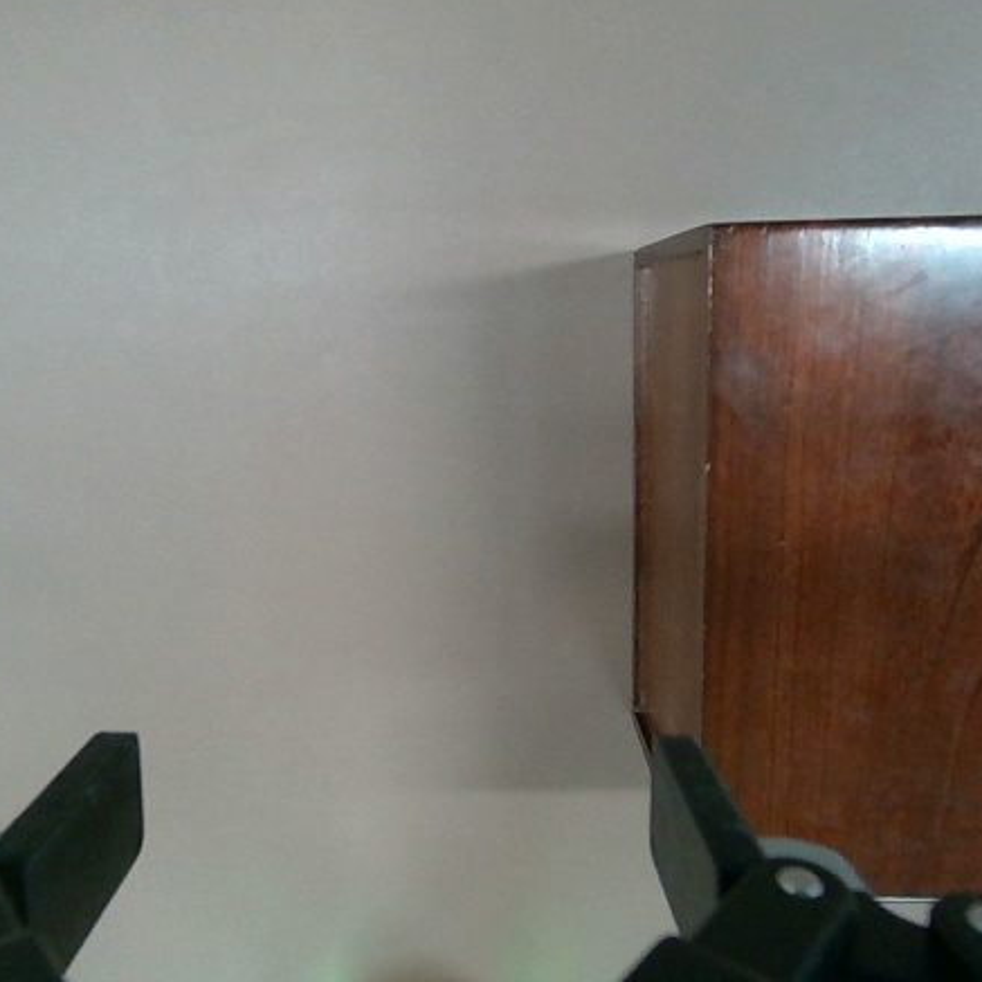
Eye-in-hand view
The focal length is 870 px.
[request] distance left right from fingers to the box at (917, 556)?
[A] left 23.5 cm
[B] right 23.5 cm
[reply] [B] right 23.5 cm
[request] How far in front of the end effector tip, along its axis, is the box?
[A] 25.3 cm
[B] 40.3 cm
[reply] [A] 25.3 cm
